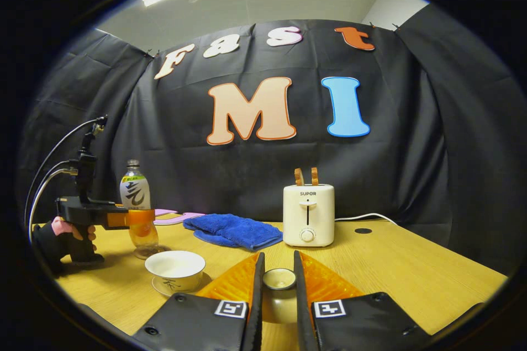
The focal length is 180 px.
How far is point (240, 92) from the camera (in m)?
0.705
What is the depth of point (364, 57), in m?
0.608
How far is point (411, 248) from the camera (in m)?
0.305
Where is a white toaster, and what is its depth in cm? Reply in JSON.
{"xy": [309, 200], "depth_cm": 40.6}
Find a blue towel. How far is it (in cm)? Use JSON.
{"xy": [228, 230], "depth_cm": 47.8}
